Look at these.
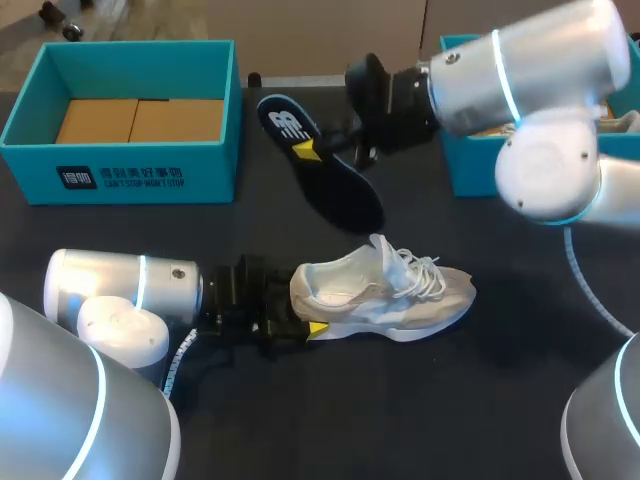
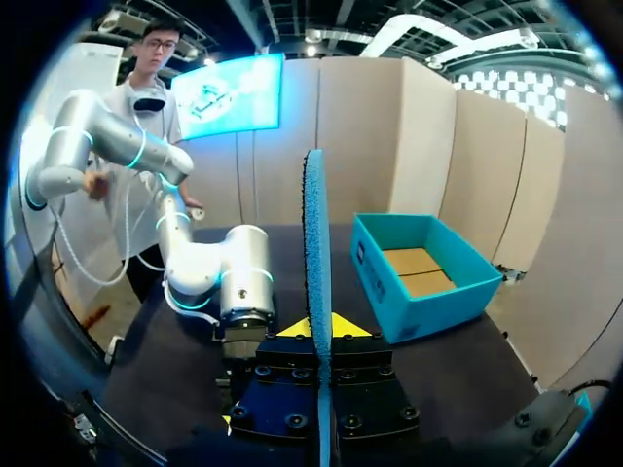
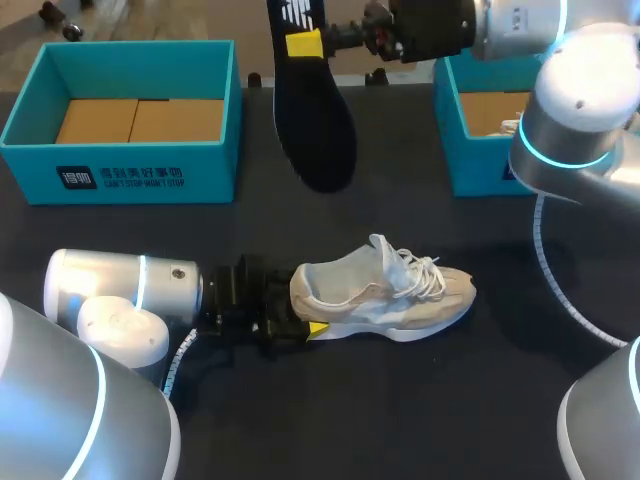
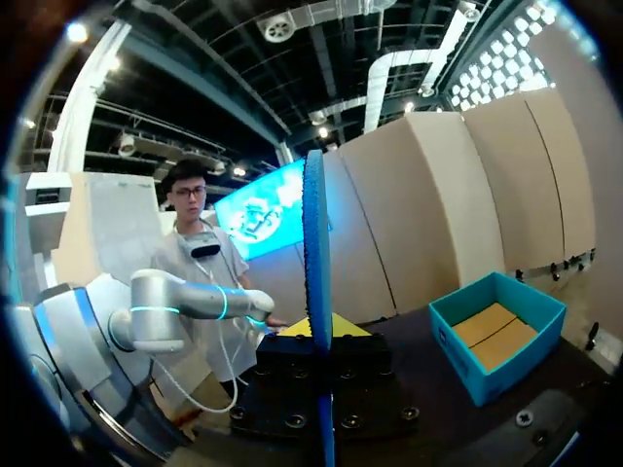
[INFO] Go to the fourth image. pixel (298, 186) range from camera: 162.7 cm
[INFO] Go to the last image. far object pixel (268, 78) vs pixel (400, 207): pixel (268, 78)
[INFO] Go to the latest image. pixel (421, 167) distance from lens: 138.1 cm
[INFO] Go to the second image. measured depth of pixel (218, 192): 191.7 cm
